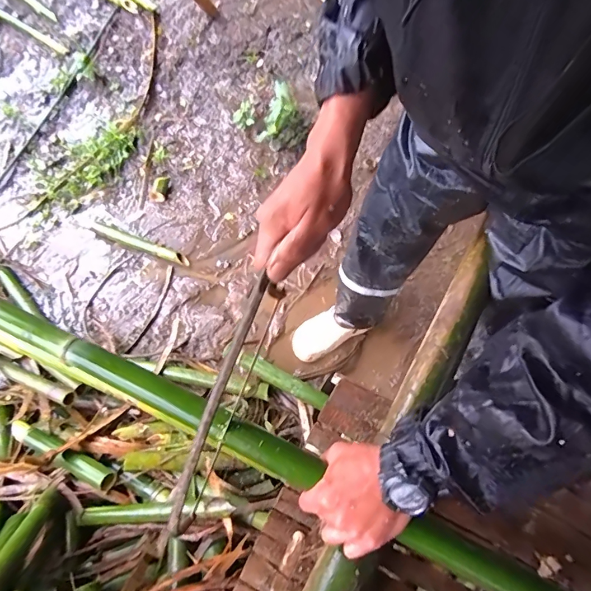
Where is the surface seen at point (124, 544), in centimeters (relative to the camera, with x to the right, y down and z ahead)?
(-37.8, 55.0, 93.2)

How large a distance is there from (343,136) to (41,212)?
1.430 meters

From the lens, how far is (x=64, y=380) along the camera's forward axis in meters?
1.131

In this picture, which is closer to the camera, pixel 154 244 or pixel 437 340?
pixel 437 340

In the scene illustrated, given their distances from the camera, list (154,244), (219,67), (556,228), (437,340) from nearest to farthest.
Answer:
(556,228) < (437,340) < (154,244) < (219,67)

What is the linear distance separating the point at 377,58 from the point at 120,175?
137.0cm

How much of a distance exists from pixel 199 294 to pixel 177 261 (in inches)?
5.82

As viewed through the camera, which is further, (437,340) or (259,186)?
(259,186)

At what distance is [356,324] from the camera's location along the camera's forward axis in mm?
1188

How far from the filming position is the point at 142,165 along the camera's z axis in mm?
1538

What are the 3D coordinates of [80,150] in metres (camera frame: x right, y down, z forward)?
(-0.789, -0.534, 1.550)

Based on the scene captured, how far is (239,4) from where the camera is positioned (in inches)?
71.76

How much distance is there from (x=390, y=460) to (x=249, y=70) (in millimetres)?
1667

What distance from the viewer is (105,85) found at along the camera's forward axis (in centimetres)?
168.9

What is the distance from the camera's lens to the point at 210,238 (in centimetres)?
141.4

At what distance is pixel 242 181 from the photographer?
1.510 metres

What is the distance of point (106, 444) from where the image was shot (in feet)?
3.246

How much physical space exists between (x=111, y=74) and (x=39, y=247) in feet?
2.661

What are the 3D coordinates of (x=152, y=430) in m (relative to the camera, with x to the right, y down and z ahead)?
(-0.347, 0.328, 1.023)

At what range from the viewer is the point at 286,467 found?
18.30 inches

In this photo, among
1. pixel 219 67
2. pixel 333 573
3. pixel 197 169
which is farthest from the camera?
pixel 219 67

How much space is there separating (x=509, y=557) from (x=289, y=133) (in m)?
1.400

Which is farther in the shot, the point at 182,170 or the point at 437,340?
the point at 182,170
